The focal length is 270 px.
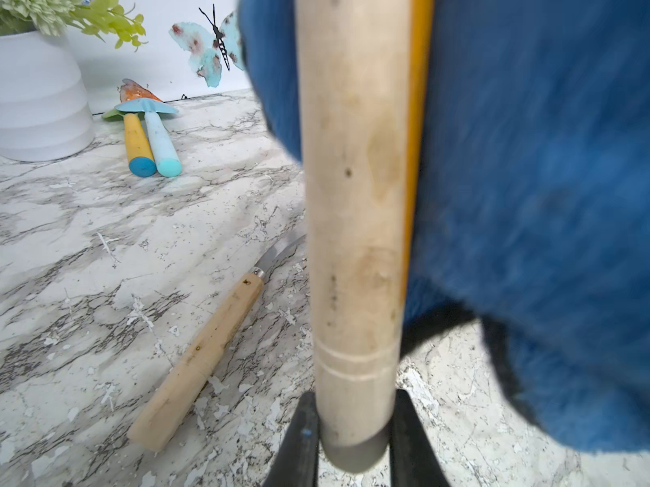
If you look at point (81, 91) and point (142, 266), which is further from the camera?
point (81, 91)

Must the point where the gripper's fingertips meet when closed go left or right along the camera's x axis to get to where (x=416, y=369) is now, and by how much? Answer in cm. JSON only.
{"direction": "right", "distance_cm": 7.1}

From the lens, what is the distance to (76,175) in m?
0.326

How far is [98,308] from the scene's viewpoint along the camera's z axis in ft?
0.770

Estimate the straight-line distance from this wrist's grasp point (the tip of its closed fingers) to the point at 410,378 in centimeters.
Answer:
15.1

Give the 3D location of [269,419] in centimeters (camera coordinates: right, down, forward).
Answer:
(-3.9, 11.7, 19.6)

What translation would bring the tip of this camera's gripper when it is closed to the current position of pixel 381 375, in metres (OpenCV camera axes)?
(0.005, -0.024, -0.033)

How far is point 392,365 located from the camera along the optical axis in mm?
62

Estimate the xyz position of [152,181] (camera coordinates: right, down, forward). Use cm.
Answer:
(-19.7, -6.7, 33.4)

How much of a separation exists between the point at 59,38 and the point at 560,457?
1.842 feet

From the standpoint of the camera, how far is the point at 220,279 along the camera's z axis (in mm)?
262

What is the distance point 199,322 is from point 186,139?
0.874ft

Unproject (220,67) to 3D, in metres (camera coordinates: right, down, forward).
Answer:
(-0.184, -0.293, 0.508)

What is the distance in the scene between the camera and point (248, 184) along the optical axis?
0.351 metres

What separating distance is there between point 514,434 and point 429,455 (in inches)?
8.37

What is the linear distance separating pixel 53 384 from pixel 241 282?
0.134 m

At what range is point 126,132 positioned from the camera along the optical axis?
0.350 meters

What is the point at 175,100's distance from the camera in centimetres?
48.9

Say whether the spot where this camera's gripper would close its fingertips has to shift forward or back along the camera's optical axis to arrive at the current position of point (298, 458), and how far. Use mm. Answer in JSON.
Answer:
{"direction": "back", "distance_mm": 34}

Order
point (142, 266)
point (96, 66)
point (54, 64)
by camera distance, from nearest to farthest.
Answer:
point (142, 266) → point (54, 64) → point (96, 66)

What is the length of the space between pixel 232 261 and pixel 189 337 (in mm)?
75

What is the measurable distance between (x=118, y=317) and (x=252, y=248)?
0.119m

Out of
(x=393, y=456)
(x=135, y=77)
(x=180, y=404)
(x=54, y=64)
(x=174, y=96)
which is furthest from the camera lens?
(x=174, y=96)

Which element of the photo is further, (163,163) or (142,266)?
(163,163)

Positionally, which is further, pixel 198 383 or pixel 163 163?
pixel 163 163

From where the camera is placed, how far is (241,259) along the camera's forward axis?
0.278 meters

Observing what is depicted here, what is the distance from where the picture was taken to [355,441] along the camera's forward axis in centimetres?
6.7
